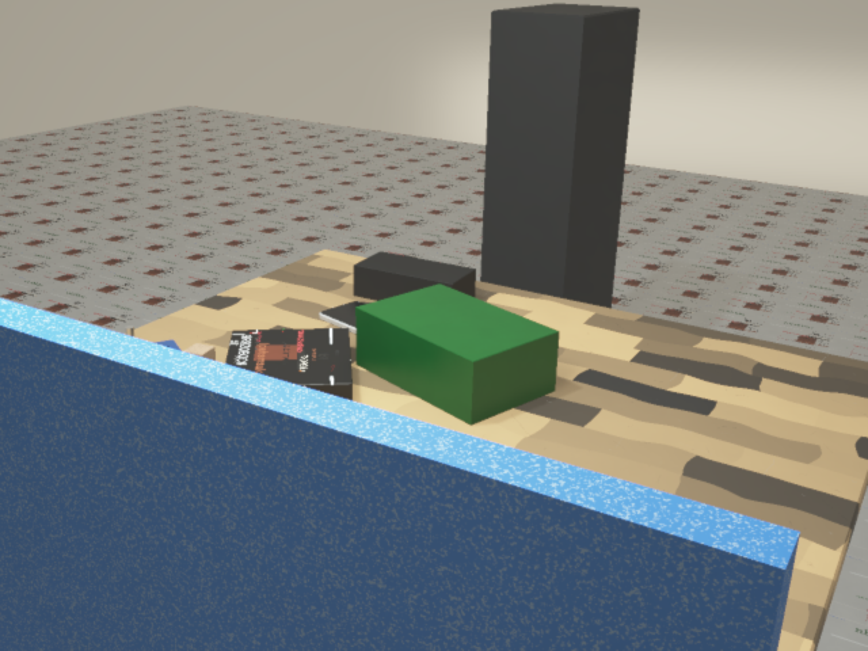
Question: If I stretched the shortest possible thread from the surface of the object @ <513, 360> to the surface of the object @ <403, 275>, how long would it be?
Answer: 7.6 cm

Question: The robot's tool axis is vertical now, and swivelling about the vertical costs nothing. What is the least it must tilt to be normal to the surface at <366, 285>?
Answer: 90 deg

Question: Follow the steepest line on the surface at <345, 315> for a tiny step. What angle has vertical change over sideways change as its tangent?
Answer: 1 deg

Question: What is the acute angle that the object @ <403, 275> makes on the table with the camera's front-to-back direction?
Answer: 63 deg

